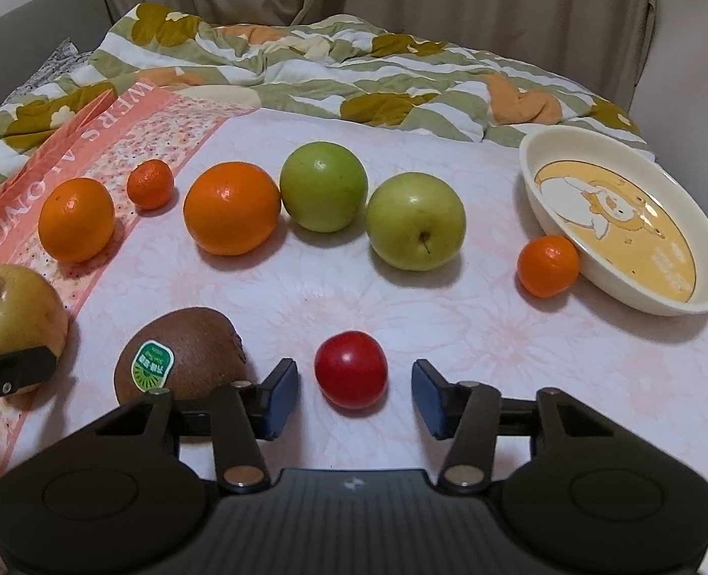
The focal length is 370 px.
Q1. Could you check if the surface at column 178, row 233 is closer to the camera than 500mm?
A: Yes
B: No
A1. A

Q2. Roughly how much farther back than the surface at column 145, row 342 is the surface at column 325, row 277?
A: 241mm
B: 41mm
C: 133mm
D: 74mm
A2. D

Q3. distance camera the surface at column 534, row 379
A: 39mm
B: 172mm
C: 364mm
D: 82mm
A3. B

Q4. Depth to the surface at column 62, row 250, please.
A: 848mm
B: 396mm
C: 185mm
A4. C

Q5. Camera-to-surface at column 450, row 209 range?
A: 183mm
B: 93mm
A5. A

